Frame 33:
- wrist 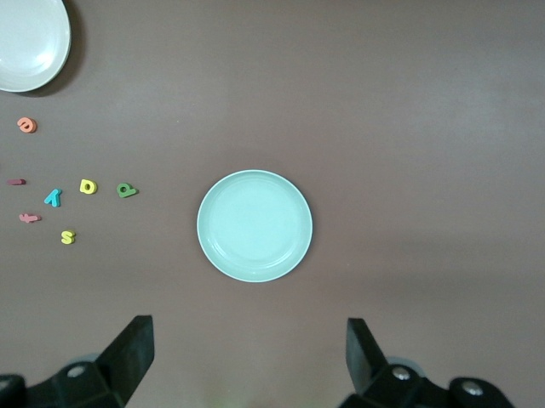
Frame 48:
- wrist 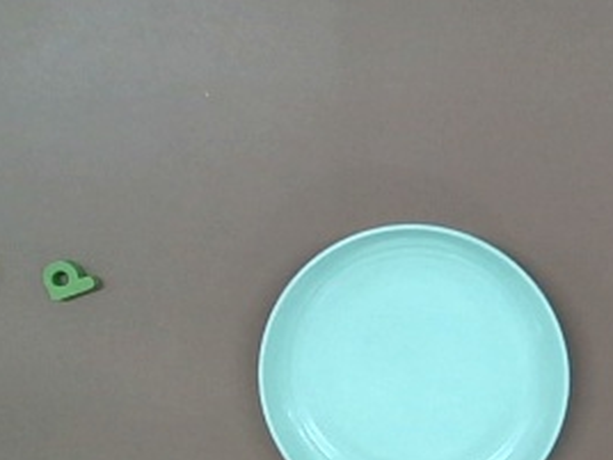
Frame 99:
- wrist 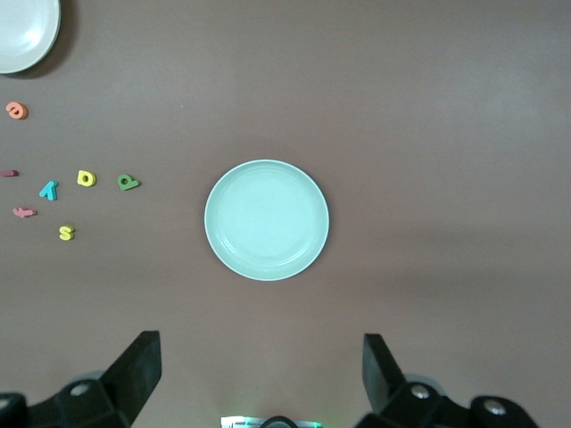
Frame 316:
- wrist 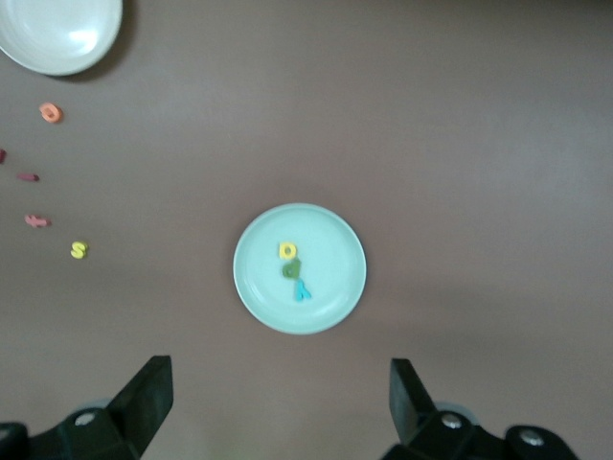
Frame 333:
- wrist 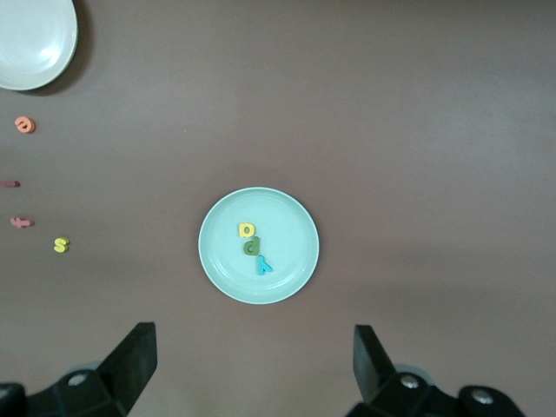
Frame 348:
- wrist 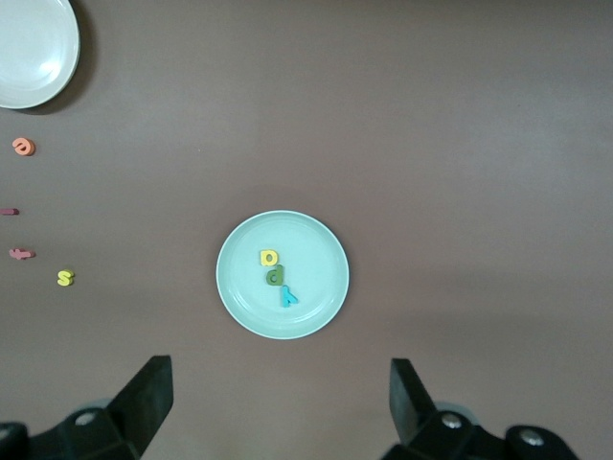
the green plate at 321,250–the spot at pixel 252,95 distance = 249 millimeters
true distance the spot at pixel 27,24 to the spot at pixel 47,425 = 640 millimeters
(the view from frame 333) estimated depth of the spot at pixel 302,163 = 556 millimeters
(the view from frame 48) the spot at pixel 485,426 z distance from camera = 568 millimeters
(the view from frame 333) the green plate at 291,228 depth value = 566 millimeters
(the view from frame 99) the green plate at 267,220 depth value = 572 millimeters
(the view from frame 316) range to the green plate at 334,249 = 568 millimeters
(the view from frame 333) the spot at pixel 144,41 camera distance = 532 millimeters
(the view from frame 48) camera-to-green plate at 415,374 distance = 577 millimeters
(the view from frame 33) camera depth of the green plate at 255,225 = 588 millimeters
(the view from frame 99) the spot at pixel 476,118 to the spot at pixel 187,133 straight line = 453 millimeters
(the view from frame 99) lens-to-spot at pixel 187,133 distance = 551 millimeters
